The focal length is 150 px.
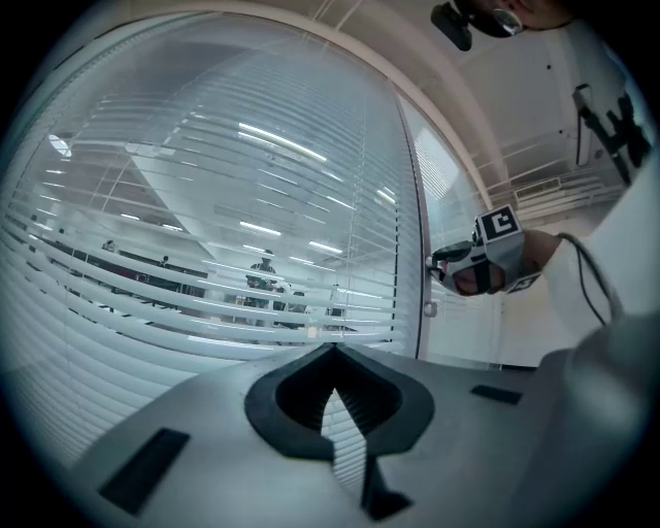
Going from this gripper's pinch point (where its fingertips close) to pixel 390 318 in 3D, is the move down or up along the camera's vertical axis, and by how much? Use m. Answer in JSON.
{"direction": "down", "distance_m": 0.042}

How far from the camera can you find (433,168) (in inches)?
19.10

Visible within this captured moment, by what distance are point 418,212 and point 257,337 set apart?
15.86 inches

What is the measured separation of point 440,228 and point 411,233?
0.184 metres

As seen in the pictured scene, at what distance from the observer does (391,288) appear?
264 millimetres

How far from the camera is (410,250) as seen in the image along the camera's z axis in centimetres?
30.6

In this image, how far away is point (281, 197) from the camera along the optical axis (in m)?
0.194

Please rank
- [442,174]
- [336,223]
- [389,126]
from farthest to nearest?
[442,174] > [389,126] > [336,223]

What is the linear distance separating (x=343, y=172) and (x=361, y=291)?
20.6 cm

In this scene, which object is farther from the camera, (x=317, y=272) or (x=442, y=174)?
(x=442, y=174)

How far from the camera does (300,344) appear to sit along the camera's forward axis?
0.182m

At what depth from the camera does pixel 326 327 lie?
7.96 inches

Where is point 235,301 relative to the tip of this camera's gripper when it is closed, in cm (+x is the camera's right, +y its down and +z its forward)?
(-11.8, -1.0, 4.9)

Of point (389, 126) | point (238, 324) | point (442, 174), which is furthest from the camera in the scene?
point (442, 174)

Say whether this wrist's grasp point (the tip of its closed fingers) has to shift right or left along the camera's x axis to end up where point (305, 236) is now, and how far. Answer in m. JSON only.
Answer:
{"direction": "left", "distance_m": 0.042}

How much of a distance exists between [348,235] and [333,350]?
174mm

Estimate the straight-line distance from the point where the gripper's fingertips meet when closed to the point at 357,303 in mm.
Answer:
121

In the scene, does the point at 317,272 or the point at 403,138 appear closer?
the point at 317,272

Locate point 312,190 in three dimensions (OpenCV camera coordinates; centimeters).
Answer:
(-2.8, -11.0, 21.8)

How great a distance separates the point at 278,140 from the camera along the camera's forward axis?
0.654 ft

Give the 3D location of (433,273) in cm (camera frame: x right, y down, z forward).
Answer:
(21.2, 2.0, 29.0)

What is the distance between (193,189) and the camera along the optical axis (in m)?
0.139

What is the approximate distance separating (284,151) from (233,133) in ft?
0.269

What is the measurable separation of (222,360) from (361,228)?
0.268 metres

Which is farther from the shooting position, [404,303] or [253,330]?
[404,303]

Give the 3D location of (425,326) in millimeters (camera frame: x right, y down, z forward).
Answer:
(198, 132, 287)

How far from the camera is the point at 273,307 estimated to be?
0.585 feet
